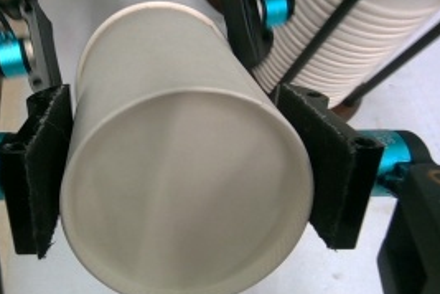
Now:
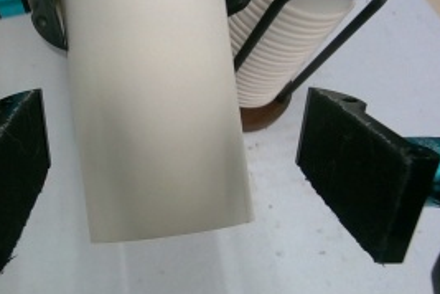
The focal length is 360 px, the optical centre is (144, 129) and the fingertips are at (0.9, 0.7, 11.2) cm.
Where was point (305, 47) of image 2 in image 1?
[383, 46]
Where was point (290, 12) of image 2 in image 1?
[366, 8]
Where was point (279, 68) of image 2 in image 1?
[348, 70]
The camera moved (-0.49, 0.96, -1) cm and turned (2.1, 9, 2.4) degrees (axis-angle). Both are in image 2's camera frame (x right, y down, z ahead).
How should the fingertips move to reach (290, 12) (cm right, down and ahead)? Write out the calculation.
Match in image 1: (366, 8)
Lens distortion: small
With the camera's turn undone = (366, 8) rotated by (-2.1, -9, -2.4) degrees = (288, 24)
Disparity in y = 24 - 12 = 12 px
Pixels from centre = 24 - 129 = -105 px
Depth = (focal length * move down - pixels from centre * move ahead) / disparity = (360 * 0.96 - (-105) * (-1)) / 12 = (345.6 - 105) / 12 = 240.6 / 12 = 20.1 cm
Right of the camera = (x - centre x) * depth / focal length = (290 - 144) * 20.1 / 360 = 8.2 cm
Down from the camera = (y - centre y) * depth / focal length = (12 - 129) * 20.1 / 360 = -6.5 cm
Offset = (right, down, depth) - fingertips = (8.2, -6.5, 20.1) - (0.9, 0.7, 11.2) = (7.3, -7.2, 8.9) cm
Would the fingertips close on that exact spot? no
